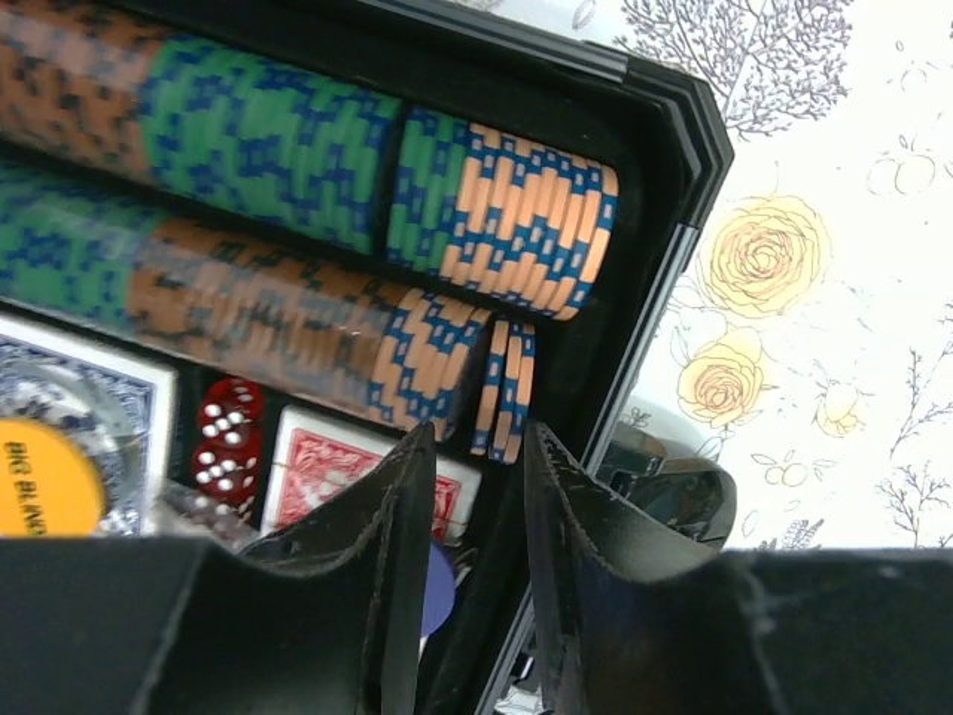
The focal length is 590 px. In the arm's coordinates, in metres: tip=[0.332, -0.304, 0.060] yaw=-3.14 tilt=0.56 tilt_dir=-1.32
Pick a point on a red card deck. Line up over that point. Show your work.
Red card deck: at (320, 480)
Going straight down, the gripper lands at: (478, 433)
Gap right in the picture ~ -0.054 m
Gap up in the picture ~ -0.029 m
Picture right, in the arm's axes = (cos(yaw), sin(yaw)) = (cos(-3.14), sin(-3.14)) = (-1.000, -0.002)
Picture up, in the arm's axes = (-sin(yaw), cos(yaw)) = (0.002, -1.000)
Move = gap right * picture right + gap up * picture up = -0.054 * (-1.000, -0.002) + (-0.029) * (0.002, -1.000) = (0.054, 0.029) m
Target = tip + move = (0.332, -0.304) + (0.054, 0.029) = (0.386, -0.275) m
Distance to move = sqrt(0.054**2 + 0.029**2) = 0.061 m
Lined up to begin with (within 0.02 m)? 0.061 >= 0.02, so no
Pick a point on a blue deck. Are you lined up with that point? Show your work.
Blue deck: at (75, 395)
Going straight down, the gripper lands at: (478, 433)
Gap right in the picture ~ -0.130 m
Gap up in the picture ~ -0.002 m
Picture right, in the arm's axes = (cos(yaw), sin(yaw)) = (cos(-3.14), sin(-3.14)) = (-1.000, -0.002)
Picture up, in the arm's axes = (-sin(yaw), cos(yaw)) = (0.002, -1.000)
Move = gap right * picture right + gap up * picture up = -0.130 * (-1.000, -0.002) + (-0.002) * (0.002, -1.000) = (0.130, 0.002) m
Target = tip + move = (0.332, -0.304) + (0.130, 0.002) = (0.462, -0.302) m
Distance to move = sqrt(0.130**2 + 0.002**2) = 0.130 m
Lined up (within 0.02 m)? 0.130 >= 0.02, so no
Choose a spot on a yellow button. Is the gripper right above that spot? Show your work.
Yellow button: at (45, 484)
Going straight down, the gripper lands at: (478, 433)
Gap right in the picture ~ -0.140 m
Gap up in the picture ~ -0.030 m
Picture right, in the arm's axes = (cos(yaw), sin(yaw)) = (cos(-3.14), sin(-3.14)) = (-1.000, -0.002)
Picture up, in the arm's axes = (-sin(yaw), cos(yaw)) = (0.002, -1.000)
Move = gap right * picture right + gap up * picture up = -0.140 * (-1.000, -0.002) + (-0.030) * (0.002, -1.000) = (0.140, 0.030) m
Target = tip + move = (0.332, -0.304) + (0.140, 0.030) = (0.472, -0.274) m
Distance to move = sqrt(0.140**2 + 0.030**2) = 0.143 m
Lined up (within 0.02 m)? 0.143 >= 0.02, so no
